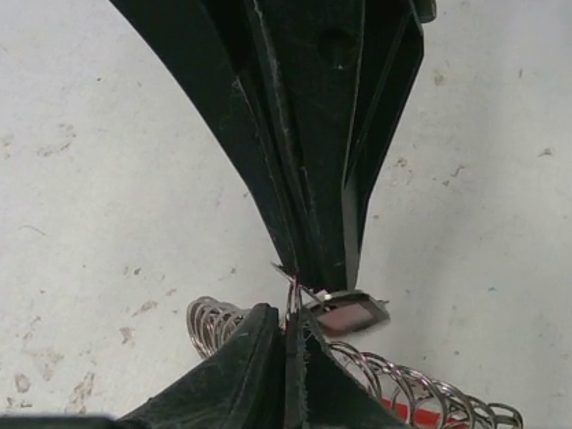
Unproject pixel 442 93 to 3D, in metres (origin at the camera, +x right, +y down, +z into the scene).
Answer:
(0.084, -0.064, 0.318)

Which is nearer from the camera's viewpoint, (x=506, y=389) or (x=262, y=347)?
(x=262, y=347)

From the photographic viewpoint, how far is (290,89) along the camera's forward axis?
0.125 metres

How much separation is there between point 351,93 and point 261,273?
0.580 feet

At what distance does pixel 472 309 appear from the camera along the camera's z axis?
263 mm

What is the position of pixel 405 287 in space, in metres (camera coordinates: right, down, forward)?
(0.056, 0.034, 0.273)

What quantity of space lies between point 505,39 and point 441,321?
165 mm

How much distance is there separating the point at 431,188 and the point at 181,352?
145 millimetres

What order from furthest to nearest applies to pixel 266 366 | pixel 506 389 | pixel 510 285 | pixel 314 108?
pixel 510 285 → pixel 506 389 → pixel 314 108 → pixel 266 366

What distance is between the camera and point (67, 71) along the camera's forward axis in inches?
14.76

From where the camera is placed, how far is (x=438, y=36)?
33.5 centimetres

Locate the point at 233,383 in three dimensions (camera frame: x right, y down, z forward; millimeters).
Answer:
(-8, 26, 92)

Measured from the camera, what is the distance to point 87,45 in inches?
15.06

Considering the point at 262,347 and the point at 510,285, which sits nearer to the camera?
the point at 262,347

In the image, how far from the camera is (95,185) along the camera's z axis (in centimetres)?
33.2

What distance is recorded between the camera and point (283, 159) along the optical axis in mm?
139

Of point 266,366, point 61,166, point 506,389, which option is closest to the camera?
point 266,366

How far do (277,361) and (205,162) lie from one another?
0.220 metres

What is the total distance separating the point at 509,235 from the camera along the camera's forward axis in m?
0.276

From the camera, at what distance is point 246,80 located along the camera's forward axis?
0.129 meters

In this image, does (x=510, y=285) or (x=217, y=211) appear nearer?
(x=510, y=285)

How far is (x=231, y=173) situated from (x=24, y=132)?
135 mm

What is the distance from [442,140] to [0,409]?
0.836ft
